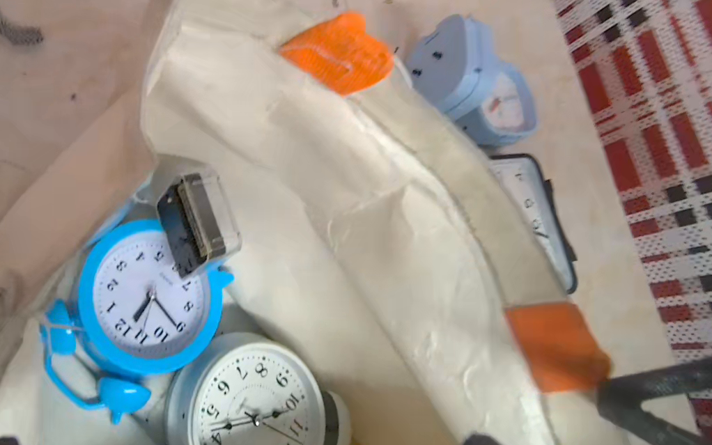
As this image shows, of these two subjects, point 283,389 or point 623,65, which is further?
point 623,65

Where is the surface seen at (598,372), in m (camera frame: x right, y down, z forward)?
(0.106, 0.064, 0.257)

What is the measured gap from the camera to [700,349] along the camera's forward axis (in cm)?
72.7

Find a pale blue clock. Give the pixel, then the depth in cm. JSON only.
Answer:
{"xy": [476, 81], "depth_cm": 49.4}

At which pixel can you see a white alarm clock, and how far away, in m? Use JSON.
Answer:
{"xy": [249, 421], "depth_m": 0.333}

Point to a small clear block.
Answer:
[200, 221]

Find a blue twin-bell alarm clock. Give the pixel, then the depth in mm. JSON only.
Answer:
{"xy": [149, 298], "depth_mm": 321}

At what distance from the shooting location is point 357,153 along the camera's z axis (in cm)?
26.8

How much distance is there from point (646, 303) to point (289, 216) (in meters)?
0.527

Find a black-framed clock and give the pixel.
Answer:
(532, 214)

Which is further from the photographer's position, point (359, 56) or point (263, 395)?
point (263, 395)

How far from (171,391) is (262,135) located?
191mm

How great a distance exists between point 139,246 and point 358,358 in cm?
18.1

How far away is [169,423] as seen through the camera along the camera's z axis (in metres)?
0.324

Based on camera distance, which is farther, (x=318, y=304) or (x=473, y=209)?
(x=318, y=304)

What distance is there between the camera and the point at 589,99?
0.809m

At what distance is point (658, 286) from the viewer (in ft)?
2.482

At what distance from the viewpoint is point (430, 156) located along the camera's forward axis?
257mm

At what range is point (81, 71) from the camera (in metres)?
0.361

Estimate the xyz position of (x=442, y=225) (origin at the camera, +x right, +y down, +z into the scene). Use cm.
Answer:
(4.2, 0.1, 27.1)

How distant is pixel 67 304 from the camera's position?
29.6 centimetres

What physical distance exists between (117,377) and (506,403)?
0.244 meters
